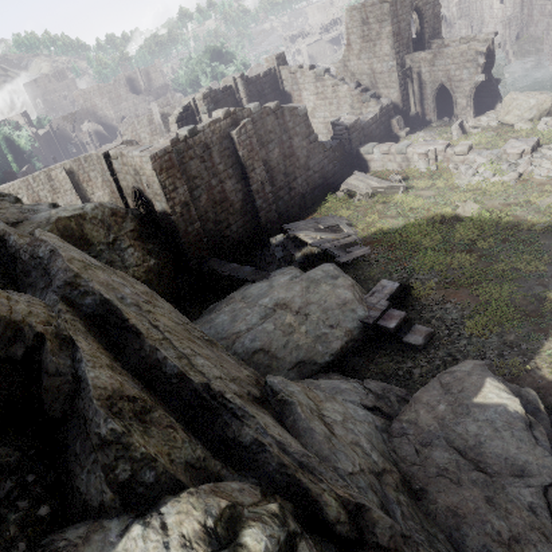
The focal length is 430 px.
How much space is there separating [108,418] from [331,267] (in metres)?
12.2

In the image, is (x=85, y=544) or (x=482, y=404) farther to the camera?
(x=482, y=404)

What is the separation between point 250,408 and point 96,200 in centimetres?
3648

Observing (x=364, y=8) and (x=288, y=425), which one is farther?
(x=364, y=8)

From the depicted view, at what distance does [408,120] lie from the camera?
1436 inches

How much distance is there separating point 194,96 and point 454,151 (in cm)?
1762

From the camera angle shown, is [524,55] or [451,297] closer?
[451,297]

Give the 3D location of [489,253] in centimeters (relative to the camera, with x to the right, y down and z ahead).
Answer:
(806, -97, 1770)

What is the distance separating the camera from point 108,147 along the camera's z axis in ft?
71.3

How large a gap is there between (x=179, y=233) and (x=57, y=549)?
651 inches

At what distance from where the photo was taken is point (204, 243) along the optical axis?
21403mm

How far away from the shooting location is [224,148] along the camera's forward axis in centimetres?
2138

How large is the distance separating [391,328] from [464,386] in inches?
144

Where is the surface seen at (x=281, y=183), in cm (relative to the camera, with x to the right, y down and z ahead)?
(22, -548, 2499)

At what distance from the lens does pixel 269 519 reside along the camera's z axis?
15.8 ft

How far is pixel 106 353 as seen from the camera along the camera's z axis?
7803 mm

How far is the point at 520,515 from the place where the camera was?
8091 millimetres

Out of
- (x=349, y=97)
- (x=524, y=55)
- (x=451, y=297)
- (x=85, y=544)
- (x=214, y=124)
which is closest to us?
(x=85, y=544)

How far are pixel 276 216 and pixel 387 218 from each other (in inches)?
236

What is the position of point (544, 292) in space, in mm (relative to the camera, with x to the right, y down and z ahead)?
(8419, 422, 15021)

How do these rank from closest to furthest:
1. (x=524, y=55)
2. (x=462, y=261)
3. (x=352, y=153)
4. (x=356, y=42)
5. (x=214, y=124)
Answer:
(x=462, y=261), (x=214, y=124), (x=352, y=153), (x=356, y=42), (x=524, y=55)

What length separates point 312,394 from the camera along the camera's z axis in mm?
10765

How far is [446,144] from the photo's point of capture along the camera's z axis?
25.4m
